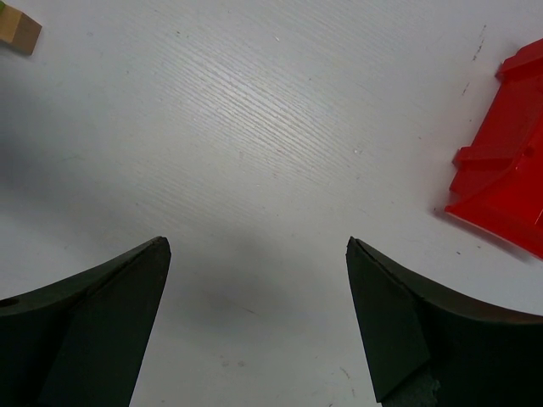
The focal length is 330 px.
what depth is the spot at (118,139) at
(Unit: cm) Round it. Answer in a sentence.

From where the picture was taken, the spot at (118,139) is about 28 cm away.

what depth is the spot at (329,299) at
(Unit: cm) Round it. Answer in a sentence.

From where the picture was taken, the spot at (329,299) is about 31 cm away.

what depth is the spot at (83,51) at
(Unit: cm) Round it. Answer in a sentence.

From where the picture was taken, the spot at (83,51) is about 27 cm away.

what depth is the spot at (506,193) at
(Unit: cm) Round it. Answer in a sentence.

From where the picture was taken, the spot at (506,193) is about 32 cm away.

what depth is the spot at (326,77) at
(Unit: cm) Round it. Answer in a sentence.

From where the picture was taken, the spot at (326,77) is about 29 cm away.

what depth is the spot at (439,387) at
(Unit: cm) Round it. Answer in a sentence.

From where the picture was taken, the spot at (439,387) is about 7 cm away.

